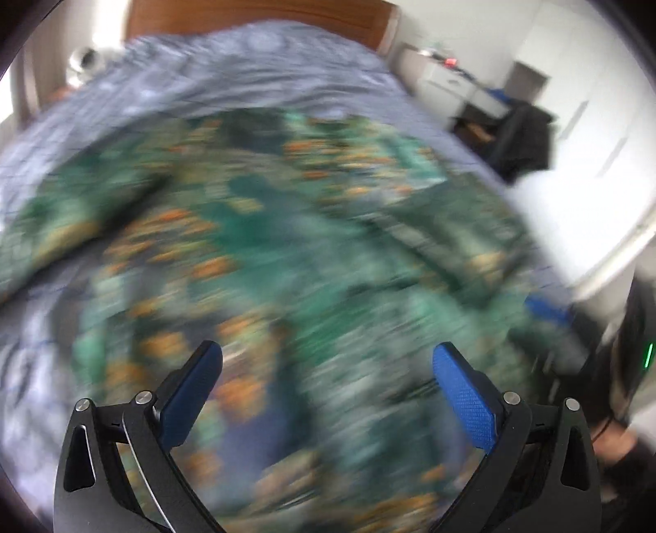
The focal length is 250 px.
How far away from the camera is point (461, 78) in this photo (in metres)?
1.080

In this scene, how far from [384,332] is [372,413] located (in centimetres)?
6.2

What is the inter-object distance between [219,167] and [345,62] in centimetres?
110.7

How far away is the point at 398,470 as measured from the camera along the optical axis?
0.131 metres

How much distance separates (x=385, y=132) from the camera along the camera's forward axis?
400mm

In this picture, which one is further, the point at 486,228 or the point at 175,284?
the point at 486,228

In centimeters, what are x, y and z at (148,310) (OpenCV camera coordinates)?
(-12.4, 2.7, 14.6)

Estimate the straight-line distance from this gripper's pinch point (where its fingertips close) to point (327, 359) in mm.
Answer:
42

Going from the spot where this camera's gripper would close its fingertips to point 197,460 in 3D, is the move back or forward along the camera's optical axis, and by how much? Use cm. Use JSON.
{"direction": "back", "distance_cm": 2.7}

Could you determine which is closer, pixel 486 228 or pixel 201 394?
pixel 201 394

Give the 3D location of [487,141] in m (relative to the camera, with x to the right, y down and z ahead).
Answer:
(1.181, -0.953, 1.387)

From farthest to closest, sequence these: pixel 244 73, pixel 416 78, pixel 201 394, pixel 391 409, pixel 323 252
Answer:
pixel 416 78
pixel 244 73
pixel 323 252
pixel 391 409
pixel 201 394

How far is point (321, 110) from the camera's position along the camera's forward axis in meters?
0.466

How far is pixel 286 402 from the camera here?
0.143 meters

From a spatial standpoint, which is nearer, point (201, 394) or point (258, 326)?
point (201, 394)

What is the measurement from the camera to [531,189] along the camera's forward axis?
144.9 cm

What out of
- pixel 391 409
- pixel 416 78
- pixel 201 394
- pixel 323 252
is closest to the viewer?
pixel 201 394

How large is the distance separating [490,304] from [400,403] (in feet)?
0.493

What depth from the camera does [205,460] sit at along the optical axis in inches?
4.16

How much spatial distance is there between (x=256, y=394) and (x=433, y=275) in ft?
0.609

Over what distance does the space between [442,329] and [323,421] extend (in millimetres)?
125

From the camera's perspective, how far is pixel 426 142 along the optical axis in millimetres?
512

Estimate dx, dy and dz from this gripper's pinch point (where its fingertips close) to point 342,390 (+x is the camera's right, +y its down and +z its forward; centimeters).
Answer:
(1.2, 4.3, 2.5)

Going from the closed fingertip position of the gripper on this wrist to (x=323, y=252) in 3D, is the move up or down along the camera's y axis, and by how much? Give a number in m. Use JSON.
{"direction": "up", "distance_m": 0.052}

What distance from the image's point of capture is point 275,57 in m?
0.788

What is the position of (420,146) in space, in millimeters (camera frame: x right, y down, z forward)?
(175, -231, 401)

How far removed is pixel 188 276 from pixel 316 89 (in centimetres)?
64.2
